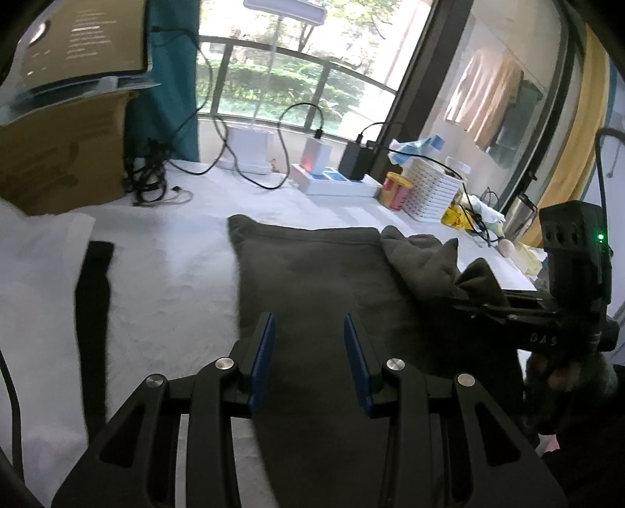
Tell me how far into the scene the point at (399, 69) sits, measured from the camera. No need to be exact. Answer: 158 cm
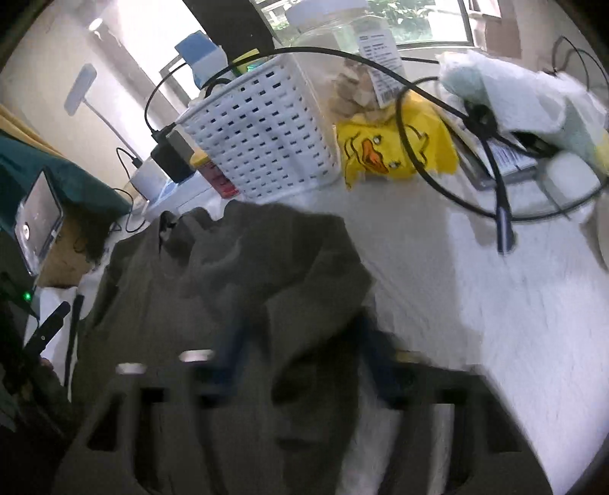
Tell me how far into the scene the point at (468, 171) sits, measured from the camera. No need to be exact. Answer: 13 cm
